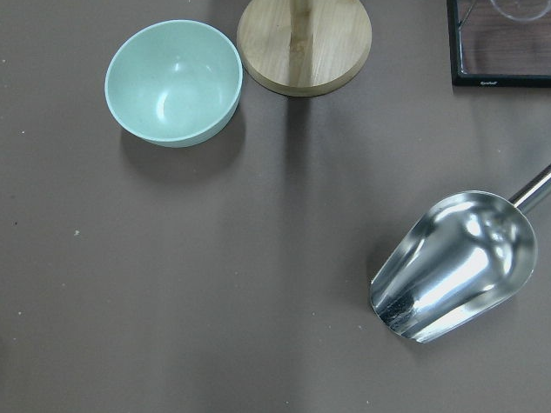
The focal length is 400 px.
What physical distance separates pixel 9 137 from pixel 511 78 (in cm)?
54.2

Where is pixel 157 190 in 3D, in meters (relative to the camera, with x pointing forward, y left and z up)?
(0.418, 0.123, 0.016)

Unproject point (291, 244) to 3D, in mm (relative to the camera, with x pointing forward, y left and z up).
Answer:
(395, -15, -38)

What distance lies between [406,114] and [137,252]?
0.311 metres

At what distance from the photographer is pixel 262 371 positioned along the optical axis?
1.200ft

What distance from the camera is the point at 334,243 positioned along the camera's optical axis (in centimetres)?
39.2

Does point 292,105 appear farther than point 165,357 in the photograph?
Yes

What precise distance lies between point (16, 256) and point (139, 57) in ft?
0.784

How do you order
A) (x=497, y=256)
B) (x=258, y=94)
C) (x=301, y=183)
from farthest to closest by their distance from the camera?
(x=258, y=94)
(x=301, y=183)
(x=497, y=256)

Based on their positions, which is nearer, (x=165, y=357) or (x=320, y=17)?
(x=165, y=357)

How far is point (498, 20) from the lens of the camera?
0.435m

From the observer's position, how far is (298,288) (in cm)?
38.3

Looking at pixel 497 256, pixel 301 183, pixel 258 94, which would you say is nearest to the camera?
pixel 497 256

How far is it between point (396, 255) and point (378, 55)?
0.746 ft

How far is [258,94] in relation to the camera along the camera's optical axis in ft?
1.446

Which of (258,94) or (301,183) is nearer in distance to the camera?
(301,183)

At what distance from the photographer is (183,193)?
1.365 feet

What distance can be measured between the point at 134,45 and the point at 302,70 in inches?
6.85

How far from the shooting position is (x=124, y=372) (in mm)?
374

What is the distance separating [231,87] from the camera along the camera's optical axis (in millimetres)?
411

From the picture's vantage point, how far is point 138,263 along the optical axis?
0.400m

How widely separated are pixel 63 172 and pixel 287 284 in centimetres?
26.8

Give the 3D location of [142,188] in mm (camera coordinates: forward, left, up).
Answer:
(420, 139, 19)
